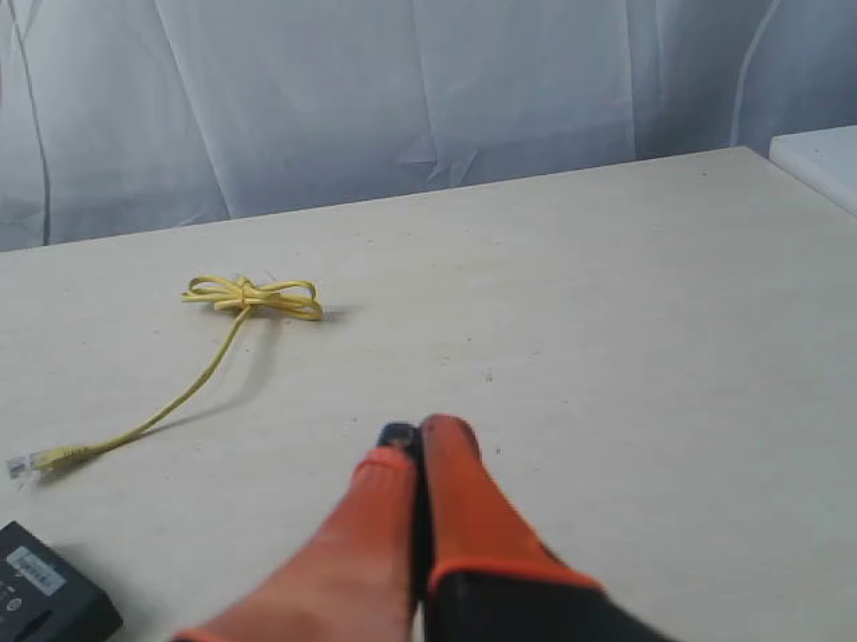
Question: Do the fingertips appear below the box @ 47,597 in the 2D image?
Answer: No

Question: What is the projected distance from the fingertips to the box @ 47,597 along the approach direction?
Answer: About 0.130 meters

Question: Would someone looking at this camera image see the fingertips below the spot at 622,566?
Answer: No

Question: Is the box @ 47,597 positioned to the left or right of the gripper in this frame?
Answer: Left

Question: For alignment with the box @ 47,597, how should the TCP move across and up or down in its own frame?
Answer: Left 0.167 meters, then down 0.158 meters

